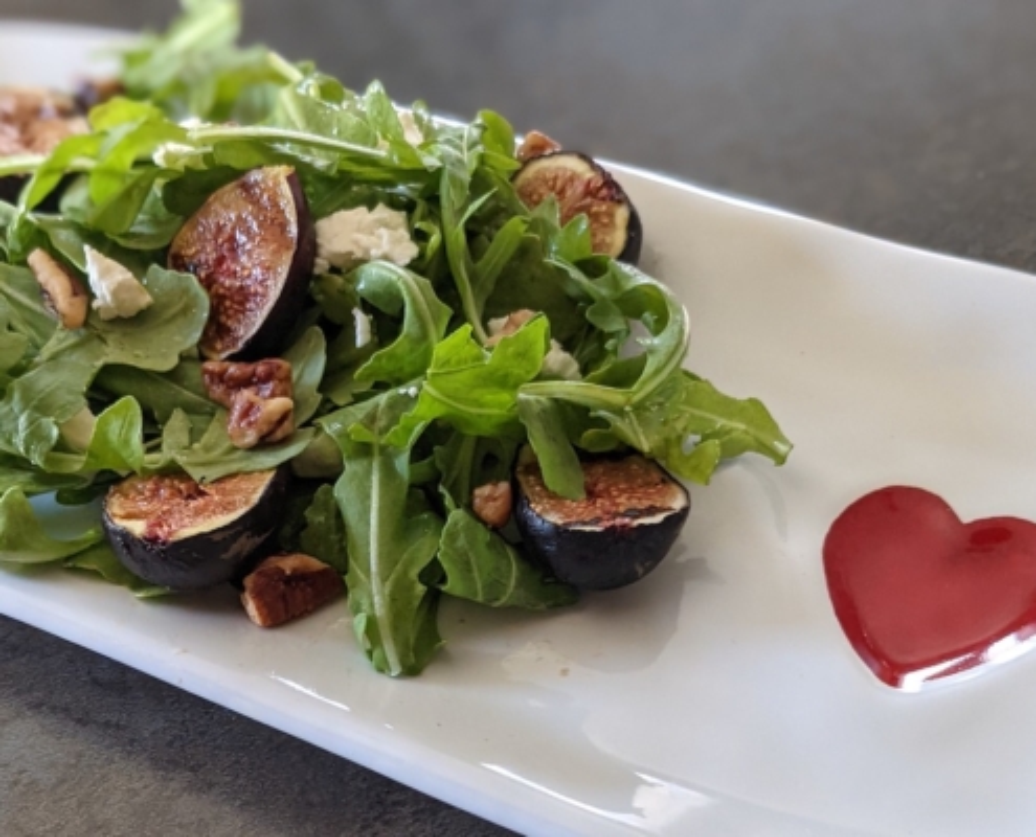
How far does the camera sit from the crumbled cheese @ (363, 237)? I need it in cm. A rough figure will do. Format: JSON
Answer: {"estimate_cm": 36}
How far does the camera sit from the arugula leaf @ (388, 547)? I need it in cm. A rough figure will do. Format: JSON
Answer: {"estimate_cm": 32}
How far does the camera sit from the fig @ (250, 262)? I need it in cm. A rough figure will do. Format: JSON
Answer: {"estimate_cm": 36}
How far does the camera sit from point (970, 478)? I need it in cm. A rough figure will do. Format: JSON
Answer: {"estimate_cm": 35}
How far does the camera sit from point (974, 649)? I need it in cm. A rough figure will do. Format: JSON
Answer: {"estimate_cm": 32}
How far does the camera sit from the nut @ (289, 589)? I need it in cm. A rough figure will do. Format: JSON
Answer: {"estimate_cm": 32}
